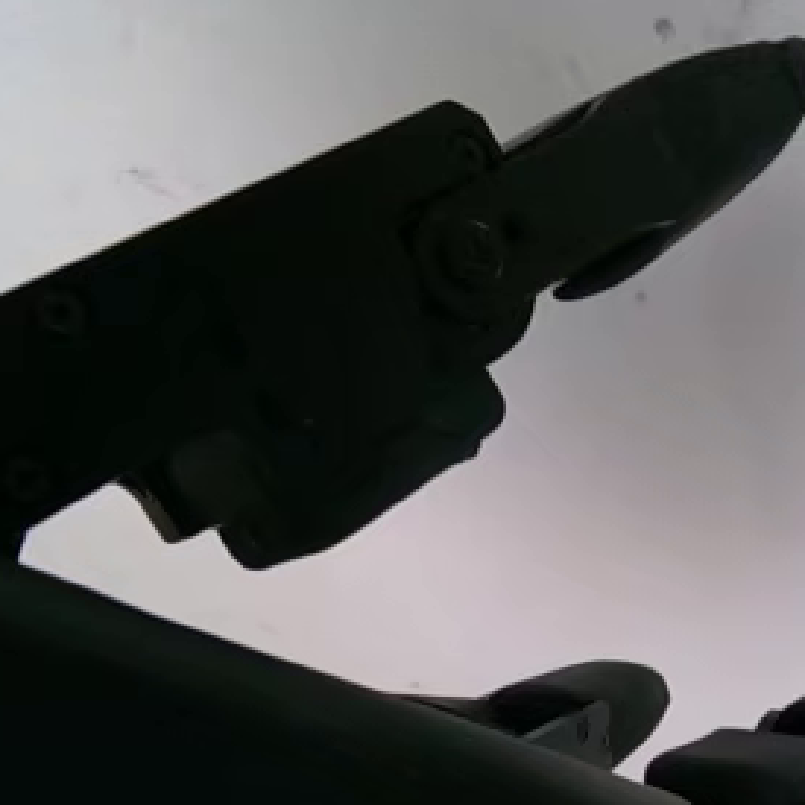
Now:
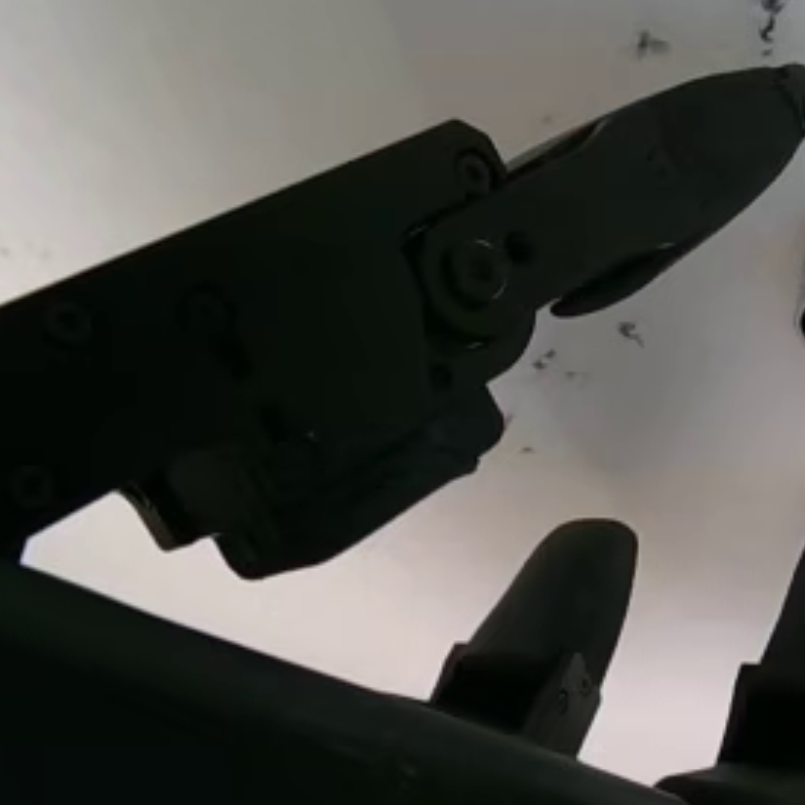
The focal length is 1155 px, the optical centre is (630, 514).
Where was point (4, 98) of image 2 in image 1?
[154, 24]
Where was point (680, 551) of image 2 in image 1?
[798, 381]
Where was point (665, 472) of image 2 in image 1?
[772, 290]
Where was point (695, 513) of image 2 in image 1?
out of view
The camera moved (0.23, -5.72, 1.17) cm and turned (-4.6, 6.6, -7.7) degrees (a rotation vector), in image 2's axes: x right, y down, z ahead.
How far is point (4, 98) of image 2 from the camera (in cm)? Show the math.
Same point in image 1: (154, 24)
Lens distortion: too large to triangulate
Estimated depth ≈ 19.6 cm
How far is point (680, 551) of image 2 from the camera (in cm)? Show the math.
Same point in image 1: (798, 381)
Lens distortion: small
With the camera's turn undone = (798, 381) rotated by (4.6, -6.6, 7.7) degrees = (688, 303)
Parallax in y = 303 - 551 = -248 px
Pixels from centre = 303 - 514 = -211 px
Depth = (focal length * move down - pixels from centre * move ahead) / parallax = (1155 * (-5.72) - (-211) * 1.17) / (-248) = (-6606.6 - (-246.87)) / (-248) = -6359.73 / (-248) = 25.6 cm
